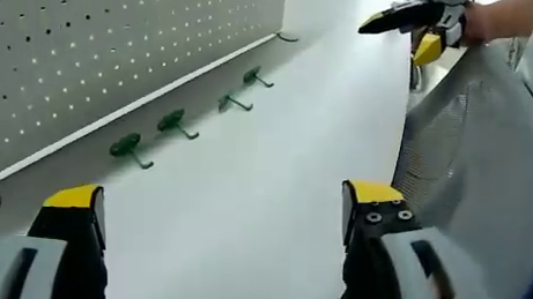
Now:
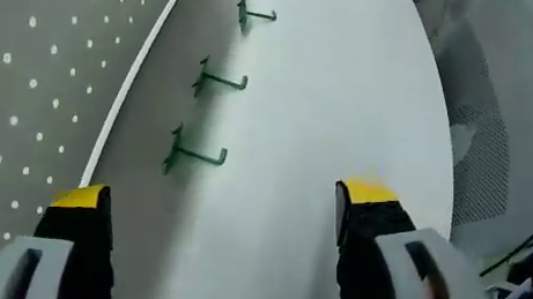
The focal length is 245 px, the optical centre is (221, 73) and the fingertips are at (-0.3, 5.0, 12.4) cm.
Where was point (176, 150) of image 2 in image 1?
[127, 149]
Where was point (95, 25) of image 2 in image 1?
[107, 67]
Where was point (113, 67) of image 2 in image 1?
[111, 97]
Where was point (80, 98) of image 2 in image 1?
[79, 99]
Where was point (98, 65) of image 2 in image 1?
[100, 89]
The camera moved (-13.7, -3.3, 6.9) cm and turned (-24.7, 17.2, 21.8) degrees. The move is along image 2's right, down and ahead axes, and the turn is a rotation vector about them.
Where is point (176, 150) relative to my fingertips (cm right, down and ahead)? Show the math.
In image 1: (127, 149)
Lens distortion: large, but it has little effect on this depth
Without the rotation = (127, 149) rotated by (24.7, -17.2, -21.8) degrees = (61, 93)
Shift in x = 61 - 176 = -115 px
Pixels from centre = 61 - 221 = -160 px
Depth = (focal length * move right - pixels from centre * move ahead) / shift = (245 * (-13.7) - (-160) * 6.9) / (-115) = (-3356.5 - (-1104)) / (-115) = -2252.5 / (-115) = 19.6 cm
Right of the camera: about -3.8 cm
Down from the camera: about 6.5 cm
Offset = (right, down, depth) - fingertips = (-3.8, 6.5, 19.6) - (-0.3, 5.0, 12.4) = (-3.5, 1.5, 7.2) cm
If I closed now, would that point be between the fingertips? no
